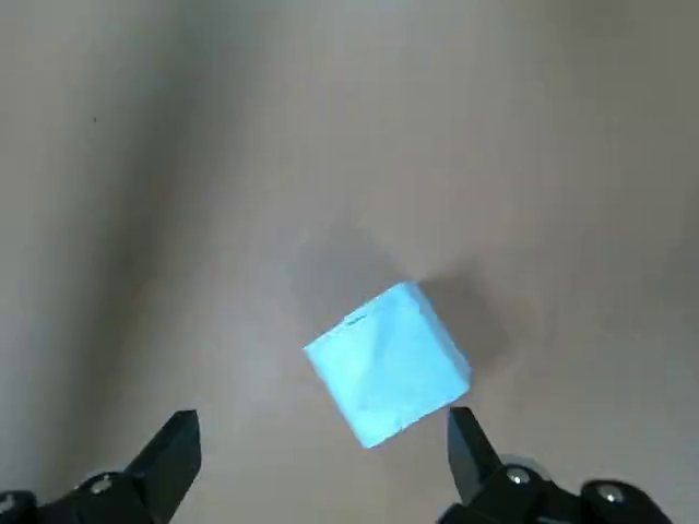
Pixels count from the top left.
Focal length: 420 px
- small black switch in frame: no
- pixel of the blue foam block: (390,362)
